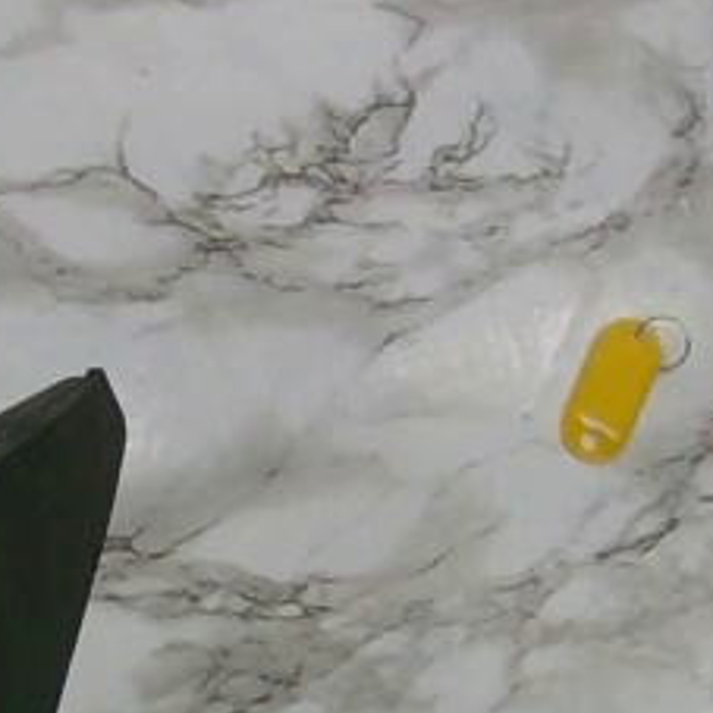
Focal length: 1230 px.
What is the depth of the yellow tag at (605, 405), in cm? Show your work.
Real size ≈ 5.0 cm
Edge pixels: (581, 459), (643, 322)
Apparent size = sqrt((643 - 581)^2 + (459 - 322)^2) = 150 px
Depth = focal length * real size / apparent size = 1230 * 5.0 / 150 = 41.0 cm
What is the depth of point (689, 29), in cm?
44.7
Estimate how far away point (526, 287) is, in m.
0.399
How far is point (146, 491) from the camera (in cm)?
34.7
